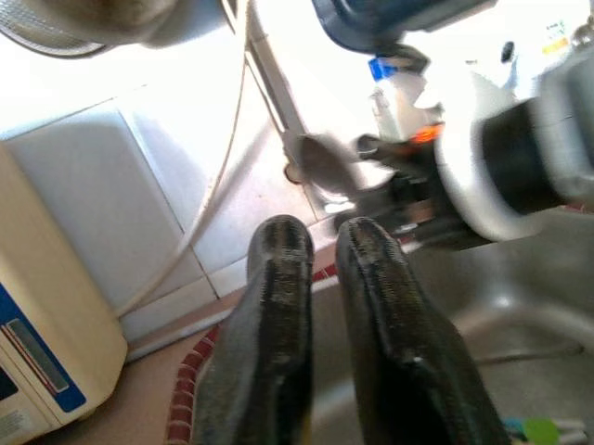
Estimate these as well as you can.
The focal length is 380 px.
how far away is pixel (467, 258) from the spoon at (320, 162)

21.6 cm

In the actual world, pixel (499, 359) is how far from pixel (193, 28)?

52.3 cm

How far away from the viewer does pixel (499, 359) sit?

40.9 cm

